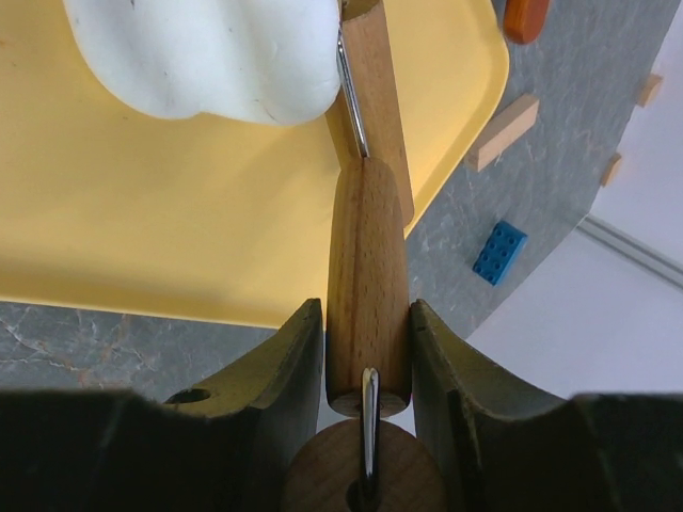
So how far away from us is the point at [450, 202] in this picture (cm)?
Depth: 37.9 cm.
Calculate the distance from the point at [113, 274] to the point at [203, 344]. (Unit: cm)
The distance is about 8.1 cm.
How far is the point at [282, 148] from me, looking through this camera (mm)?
Looks like 223 mm.
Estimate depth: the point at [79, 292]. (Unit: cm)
The depth is 18.9 cm.
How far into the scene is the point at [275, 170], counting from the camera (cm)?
22.8 cm.
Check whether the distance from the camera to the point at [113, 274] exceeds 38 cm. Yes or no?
no
